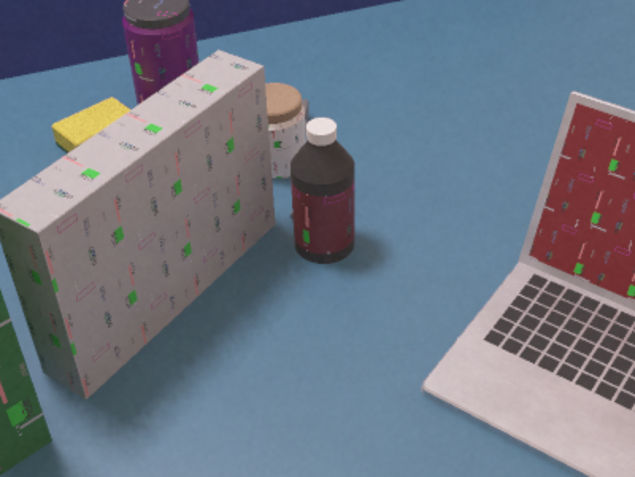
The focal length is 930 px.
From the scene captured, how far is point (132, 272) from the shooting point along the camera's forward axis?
34.26 inches

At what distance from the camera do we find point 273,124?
3.518 ft

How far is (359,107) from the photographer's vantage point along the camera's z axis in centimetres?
123.8

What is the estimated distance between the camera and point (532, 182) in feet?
3.64

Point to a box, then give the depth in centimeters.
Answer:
(140, 220), 85.0 centimeters

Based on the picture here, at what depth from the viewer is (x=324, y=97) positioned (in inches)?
49.50

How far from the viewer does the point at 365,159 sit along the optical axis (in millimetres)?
1152

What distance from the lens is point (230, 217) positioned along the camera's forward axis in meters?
0.98
